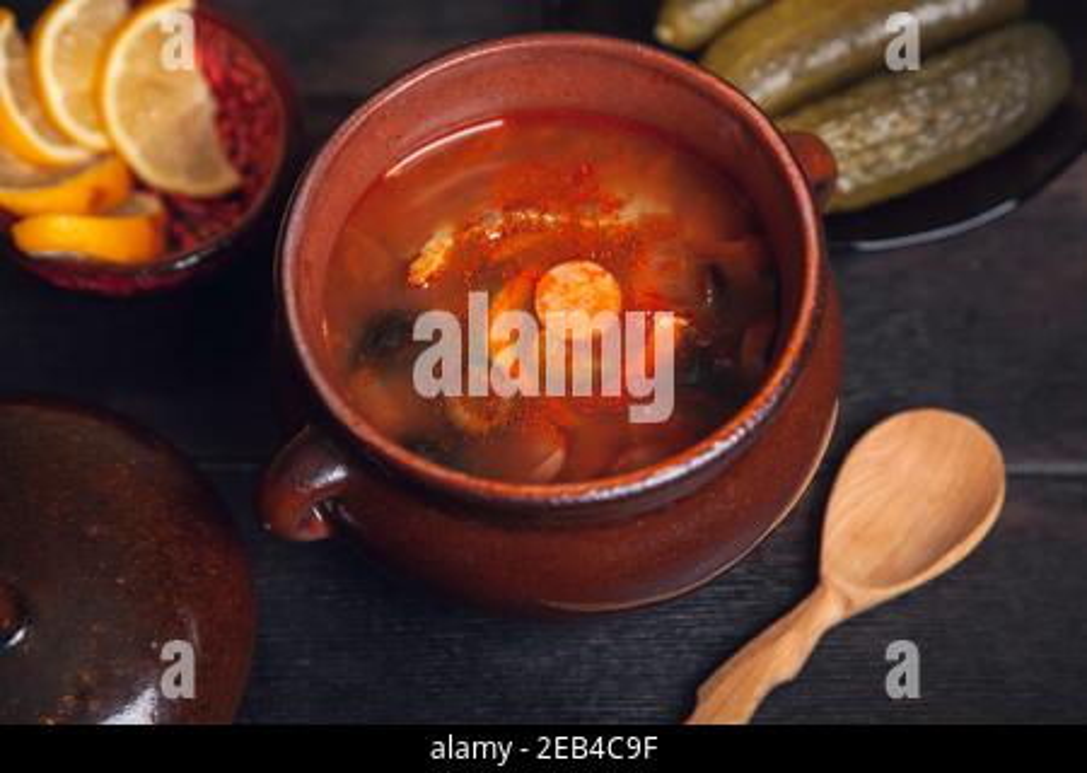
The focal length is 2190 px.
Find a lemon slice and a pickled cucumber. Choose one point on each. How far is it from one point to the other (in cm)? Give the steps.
Lemon slice: at (97, 233), depth ≈ 81.5 cm
Pickled cucumber: at (938, 114), depth ≈ 84.5 cm
Offset across the image ≈ 32.2 cm
Depth offset = 84.5 − 81.5 = 3.0 cm
Straight-line distance = √(offset across the image² + depth offset²) = √(32.2² + 3.0²) = 32.3 cm
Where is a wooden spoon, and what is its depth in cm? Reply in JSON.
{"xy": [875, 544], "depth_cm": 78.6}
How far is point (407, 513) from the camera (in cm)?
69.4
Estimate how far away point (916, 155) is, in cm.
84.3
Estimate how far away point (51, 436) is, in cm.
76.0
